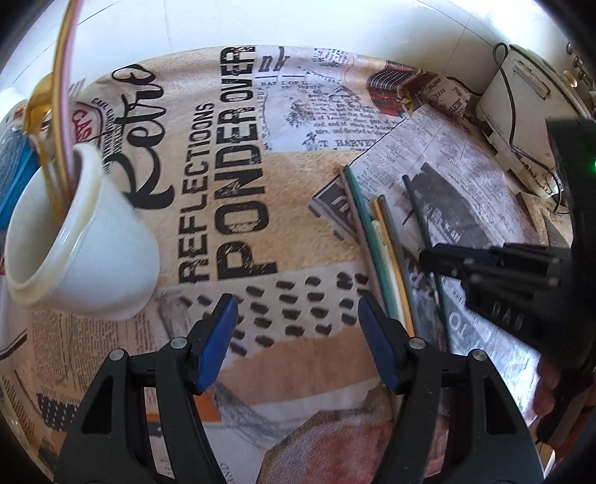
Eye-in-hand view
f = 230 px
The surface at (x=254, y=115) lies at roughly 22 centimeters from the camera.
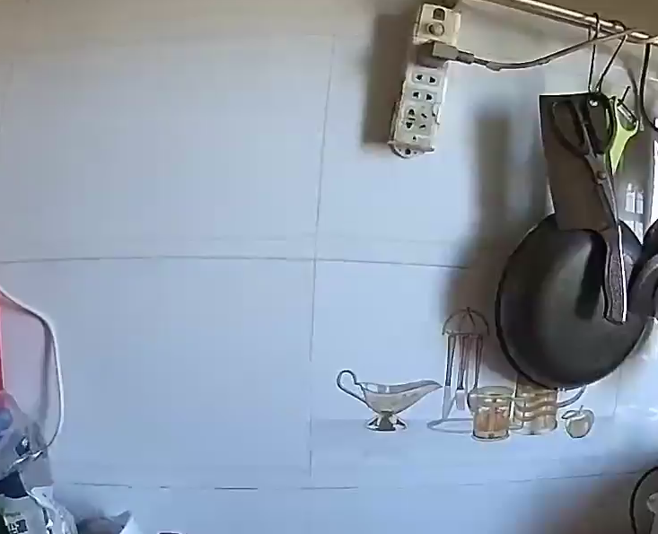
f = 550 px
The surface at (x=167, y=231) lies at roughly 66 centimeters from the camera.
